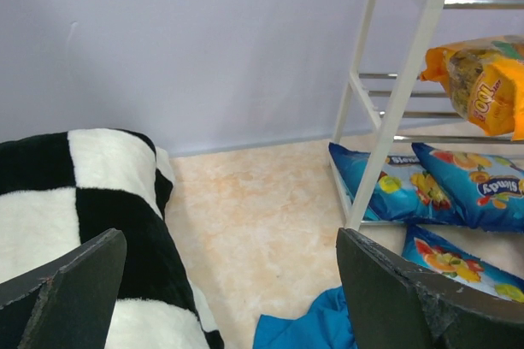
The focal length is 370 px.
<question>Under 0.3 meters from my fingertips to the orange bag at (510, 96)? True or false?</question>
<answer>False.</answer>
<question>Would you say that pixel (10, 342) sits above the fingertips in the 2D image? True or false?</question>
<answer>False.</answer>
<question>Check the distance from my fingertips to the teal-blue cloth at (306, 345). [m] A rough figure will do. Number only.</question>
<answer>0.35</answer>
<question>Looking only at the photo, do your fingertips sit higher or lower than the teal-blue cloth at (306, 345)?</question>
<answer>Higher.</answer>
